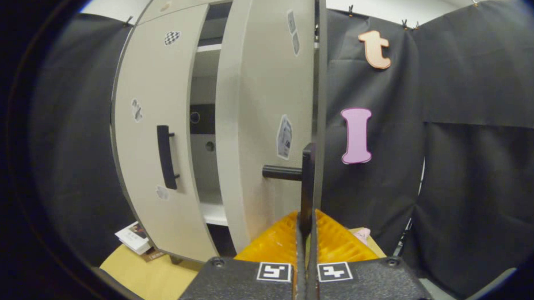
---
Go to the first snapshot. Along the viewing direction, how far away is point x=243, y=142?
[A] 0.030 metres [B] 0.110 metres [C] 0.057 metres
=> [B]
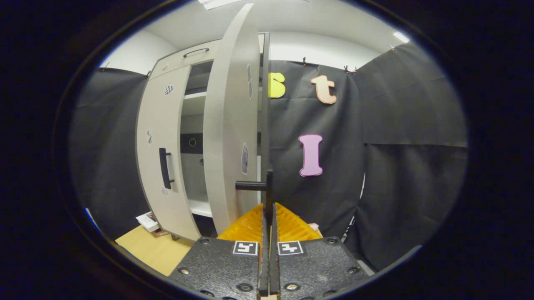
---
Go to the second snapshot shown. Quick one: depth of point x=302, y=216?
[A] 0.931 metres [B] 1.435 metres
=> [A]
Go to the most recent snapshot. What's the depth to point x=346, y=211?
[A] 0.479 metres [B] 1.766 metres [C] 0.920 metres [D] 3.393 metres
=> [C]
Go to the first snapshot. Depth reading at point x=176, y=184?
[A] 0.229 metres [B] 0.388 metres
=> [B]
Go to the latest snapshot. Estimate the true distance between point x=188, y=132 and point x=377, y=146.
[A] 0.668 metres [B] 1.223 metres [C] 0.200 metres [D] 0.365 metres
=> [B]
